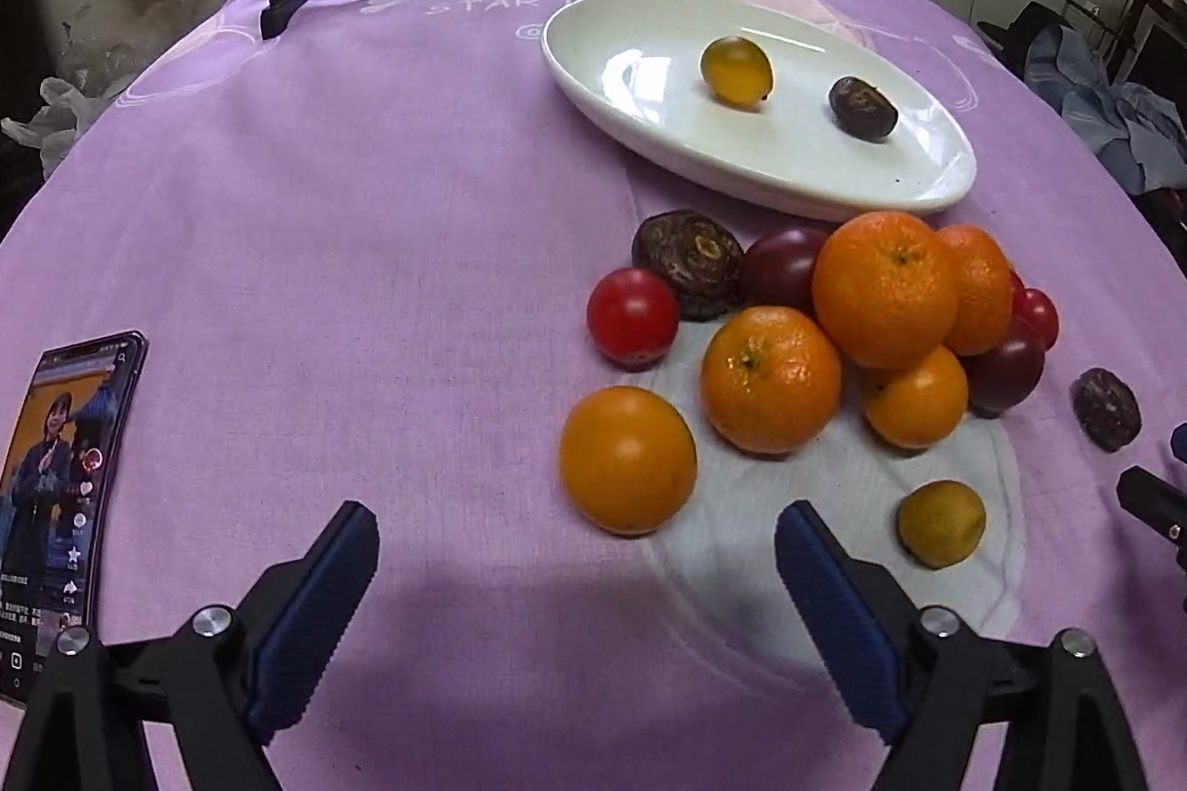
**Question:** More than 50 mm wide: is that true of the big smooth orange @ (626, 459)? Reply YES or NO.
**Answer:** NO.

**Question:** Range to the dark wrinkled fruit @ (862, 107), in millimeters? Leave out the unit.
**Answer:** 257

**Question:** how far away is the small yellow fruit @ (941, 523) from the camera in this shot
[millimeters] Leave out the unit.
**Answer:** 129

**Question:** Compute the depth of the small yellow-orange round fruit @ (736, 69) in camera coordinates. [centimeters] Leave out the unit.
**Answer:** 26.6

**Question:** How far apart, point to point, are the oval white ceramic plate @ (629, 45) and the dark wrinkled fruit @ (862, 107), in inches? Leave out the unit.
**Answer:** 5.9

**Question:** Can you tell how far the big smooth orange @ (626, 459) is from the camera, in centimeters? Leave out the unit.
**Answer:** 12.8

